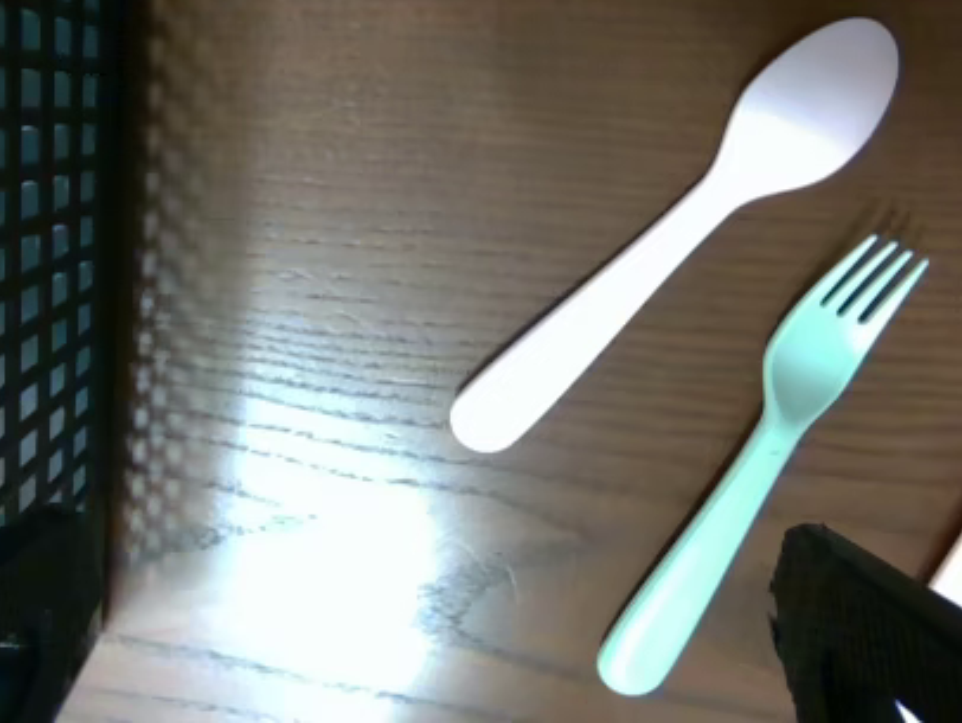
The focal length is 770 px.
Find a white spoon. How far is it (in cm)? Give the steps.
Pixel: (811, 105)
Endpoints: (450, 419), (893, 40)
Apparent span = √((893 − 450)² + (419 − 40)²) = 583 px
Actual span ≈ 15.9 cm
Depth = focal length × actual span / apparent span = 770 × 15.9 / 583 = 21.0 cm
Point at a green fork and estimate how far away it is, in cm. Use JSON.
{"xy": [839, 318], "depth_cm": 21.6}
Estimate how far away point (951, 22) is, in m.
0.200
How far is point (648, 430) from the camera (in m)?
0.231
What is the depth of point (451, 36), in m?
0.210
